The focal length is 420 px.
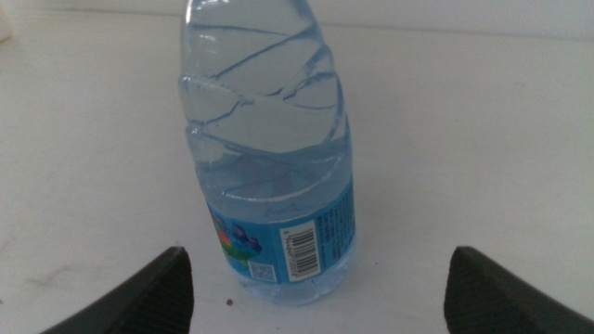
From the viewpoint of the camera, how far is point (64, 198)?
0.285m

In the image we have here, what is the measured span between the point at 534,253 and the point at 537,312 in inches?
5.86

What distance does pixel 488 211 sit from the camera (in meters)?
0.236

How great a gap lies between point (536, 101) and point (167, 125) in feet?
0.948

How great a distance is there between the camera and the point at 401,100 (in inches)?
13.37

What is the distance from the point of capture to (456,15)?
0.411 meters

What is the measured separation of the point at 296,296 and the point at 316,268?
0.065 feet

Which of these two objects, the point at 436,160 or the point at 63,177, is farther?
the point at 63,177

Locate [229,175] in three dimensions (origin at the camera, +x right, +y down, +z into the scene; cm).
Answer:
(-2.5, 0.3, 15.6)

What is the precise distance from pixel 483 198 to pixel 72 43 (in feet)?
1.590

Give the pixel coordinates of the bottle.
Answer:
(275, 158)

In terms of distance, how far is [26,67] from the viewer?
0.459 meters

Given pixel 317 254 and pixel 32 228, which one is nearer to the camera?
pixel 317 254

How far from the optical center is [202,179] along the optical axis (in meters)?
0.169

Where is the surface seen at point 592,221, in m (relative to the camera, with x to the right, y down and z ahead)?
(0.156, 0.029, 0.222)

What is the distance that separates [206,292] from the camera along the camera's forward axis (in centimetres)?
21.4

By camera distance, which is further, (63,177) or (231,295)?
(63,177)

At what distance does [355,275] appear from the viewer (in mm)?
211
